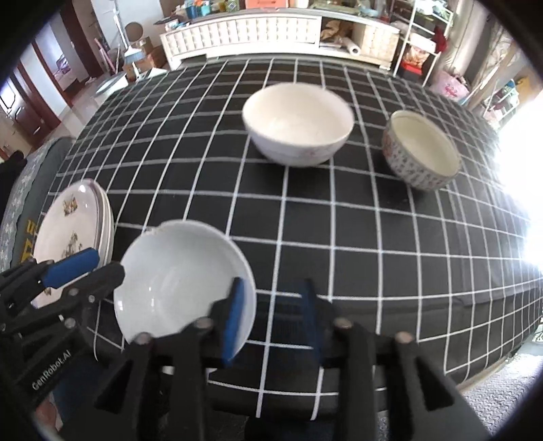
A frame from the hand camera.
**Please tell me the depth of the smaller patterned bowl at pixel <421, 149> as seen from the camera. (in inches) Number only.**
8.1

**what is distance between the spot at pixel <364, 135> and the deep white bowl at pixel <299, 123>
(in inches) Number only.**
3.8

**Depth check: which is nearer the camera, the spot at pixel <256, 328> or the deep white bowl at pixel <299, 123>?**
spot at pixel <256, 328>

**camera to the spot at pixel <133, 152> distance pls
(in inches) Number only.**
9.9

